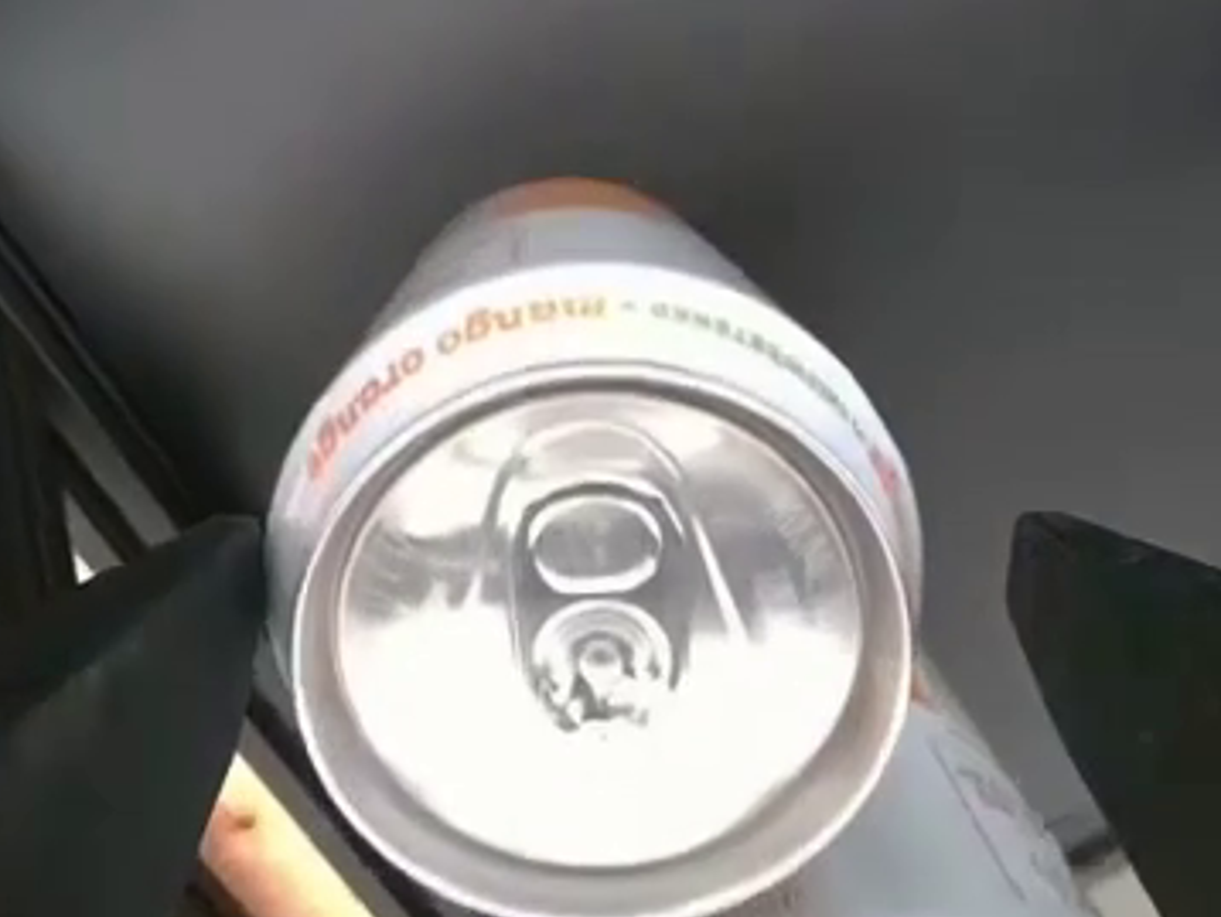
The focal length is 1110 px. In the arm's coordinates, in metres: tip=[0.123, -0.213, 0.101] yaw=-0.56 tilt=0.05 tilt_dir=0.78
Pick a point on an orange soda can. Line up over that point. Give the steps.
Orange soda can: at (595, 642)
Going straight down, the gripper lands at: (636, 565)
Error right in the image ≈ -0.004 m
Error up in the image ≈ 0.000 m
Image right, in the arm's axes = (cos(yaw), sin(yaw)) = (cos(-0.56), sin(-0.56)) = (0.847, -0.531)
Image up, in the arm's axes = (-sin(yaw), cos(yaw)) = (0.531, 0.847)
Move = error right × image right + error up × image up = -0.004 × (0.847, -0.531) + 0.000 × (0.531, 0.847) = (-0.003, 0.002) m
New position = tip + move = (0.123, -0.213) + (-0.003, 0.002) = (0.120, -0.211) m
Distance to move = √((-0.003)² + 0.002²) = 0.004 m
Lined up already (within 0.02 m)? 0.004 < 0.02, so yes
